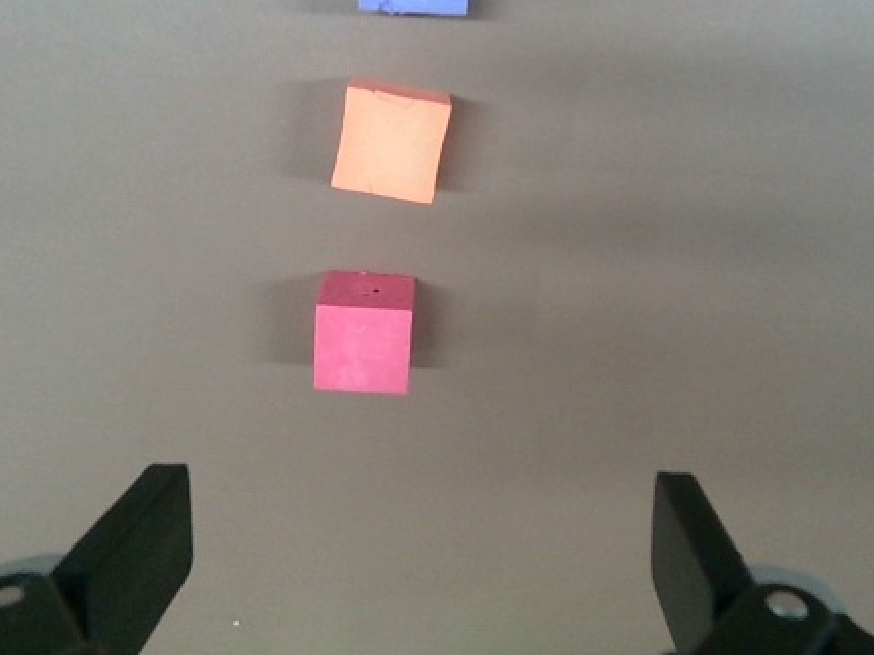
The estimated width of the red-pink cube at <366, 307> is 6.0 cm.
